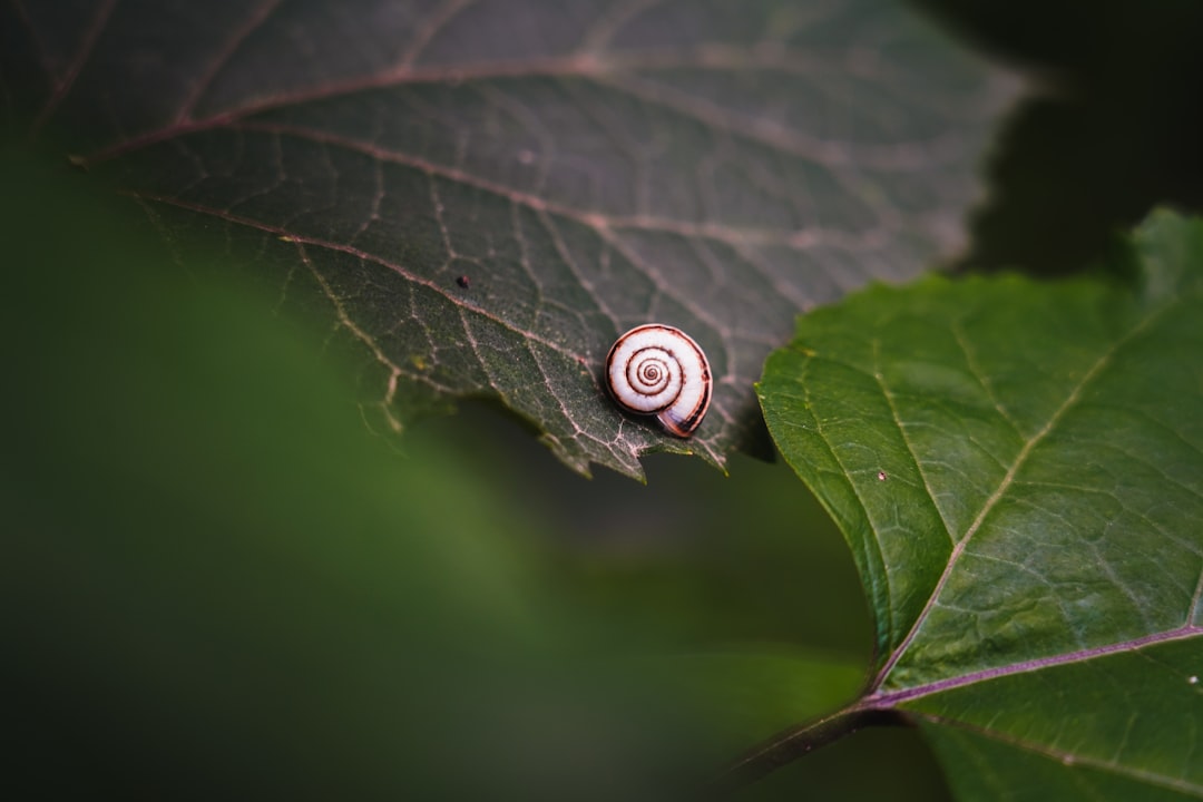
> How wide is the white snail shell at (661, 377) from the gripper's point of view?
0.6 inches
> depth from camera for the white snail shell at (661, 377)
5.4 inches
